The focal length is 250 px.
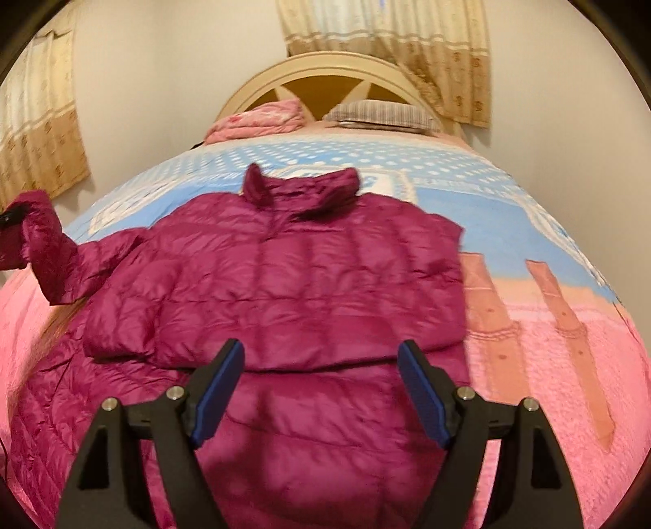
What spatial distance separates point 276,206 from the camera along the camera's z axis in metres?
0.33

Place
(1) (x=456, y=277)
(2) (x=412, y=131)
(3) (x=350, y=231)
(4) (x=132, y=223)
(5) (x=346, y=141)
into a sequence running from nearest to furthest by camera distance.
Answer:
(1) (x=456, y=277), (3) (x=350, y=231), (4) (x=132, y=223), (5) (x=346, y=141), (2) (x=412, y=131)

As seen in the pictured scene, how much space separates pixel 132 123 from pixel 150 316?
214.2cm

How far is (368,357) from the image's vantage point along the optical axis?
146 mm

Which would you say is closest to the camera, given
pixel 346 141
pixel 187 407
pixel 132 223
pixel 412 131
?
pixel 187 407

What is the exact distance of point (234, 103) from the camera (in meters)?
1.45

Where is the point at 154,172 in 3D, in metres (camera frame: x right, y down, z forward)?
(-0.699, -0.452, 0.825)

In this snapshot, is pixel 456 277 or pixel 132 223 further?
pixel 132 223

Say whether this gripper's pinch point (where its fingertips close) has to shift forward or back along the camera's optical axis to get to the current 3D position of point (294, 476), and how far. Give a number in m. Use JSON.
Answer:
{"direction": "back", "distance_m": 0.031}

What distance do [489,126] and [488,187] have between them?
51.86 inches

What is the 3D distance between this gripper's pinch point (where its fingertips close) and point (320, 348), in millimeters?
26

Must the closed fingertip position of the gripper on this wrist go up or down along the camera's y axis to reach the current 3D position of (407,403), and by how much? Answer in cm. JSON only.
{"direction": "down", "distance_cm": 3.6}

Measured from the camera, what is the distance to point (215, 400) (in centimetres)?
7.4

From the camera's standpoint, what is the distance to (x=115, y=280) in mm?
208

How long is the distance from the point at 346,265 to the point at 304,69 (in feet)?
5.54

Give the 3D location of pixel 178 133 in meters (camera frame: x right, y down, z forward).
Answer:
(-1.240, -1.291, 1.690)

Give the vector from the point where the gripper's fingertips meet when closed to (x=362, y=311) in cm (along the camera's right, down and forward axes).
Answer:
(3.1, -1.3, 4.8)

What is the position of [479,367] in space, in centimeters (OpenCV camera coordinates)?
(12.0, 6.6, 15.0)

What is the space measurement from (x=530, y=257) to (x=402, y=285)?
238mm

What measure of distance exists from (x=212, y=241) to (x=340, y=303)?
0.557ft

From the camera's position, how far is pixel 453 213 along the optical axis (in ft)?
1.15

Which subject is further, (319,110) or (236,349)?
(319,110)

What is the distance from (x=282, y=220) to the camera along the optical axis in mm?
305

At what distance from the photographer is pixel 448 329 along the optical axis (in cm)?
15.5

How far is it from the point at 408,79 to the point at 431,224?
4.997 feet

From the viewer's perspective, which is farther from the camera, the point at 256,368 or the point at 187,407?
the point at 256,368

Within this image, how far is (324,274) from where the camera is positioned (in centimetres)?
20.7
